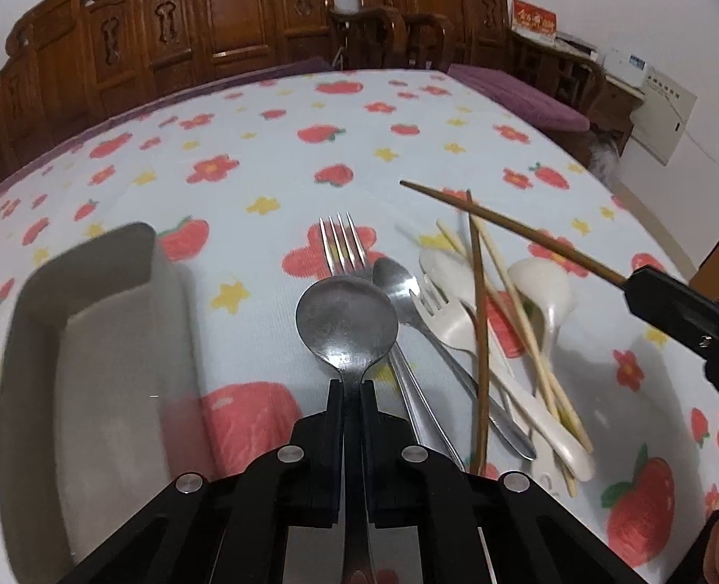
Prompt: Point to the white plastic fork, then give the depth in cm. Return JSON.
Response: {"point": [446, 314], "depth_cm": 18.5}

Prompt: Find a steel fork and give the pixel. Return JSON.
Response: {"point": [342, 245]}

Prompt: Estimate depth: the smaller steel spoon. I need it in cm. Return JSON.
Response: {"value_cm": 19.2}

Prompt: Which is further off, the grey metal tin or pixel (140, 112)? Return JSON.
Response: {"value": "pixel (140, 112)"}

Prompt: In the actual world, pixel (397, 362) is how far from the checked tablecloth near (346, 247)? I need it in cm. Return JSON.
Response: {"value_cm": null}

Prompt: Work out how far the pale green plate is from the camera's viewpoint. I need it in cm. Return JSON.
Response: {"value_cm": null}

